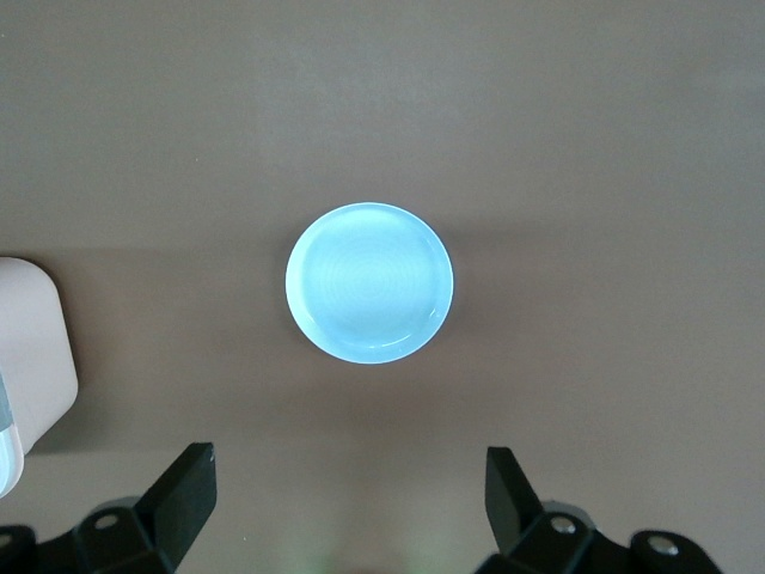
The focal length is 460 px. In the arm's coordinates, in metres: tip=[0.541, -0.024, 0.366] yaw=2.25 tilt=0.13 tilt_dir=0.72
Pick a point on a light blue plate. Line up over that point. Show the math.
Light blue plate: at (371, 280)
Where the gripper would land: (370, 262)
Gap right in the image ≈ 0.001 m
Gap up in the image ≈ -0.021 m
Image right, in the arm's axes = (cos(yaw), sin(yaw)) = (cos(2.25), sin(2.25)) = (-0.628, 0.778)
Image up, in the arm's axes = (-sin(yaw), cos(yaw)) = (-0.778, -0.628)
Move = gap right × image right + gap up × image up = 0.001 × (-0.628, 0.778) + (-0.021) × (-0.778, -0.628) = (0.016, 0.014) m
Goal = tip + move = (0.541, -0.024) + (0.016, 0.014) = (0.557, -0.010) m
Length of the move = √(0.016² + 0.014²) = 0.021 m
Lined up to begin with (within 0.02 m)? 0.021 ≥ 0.02, so no
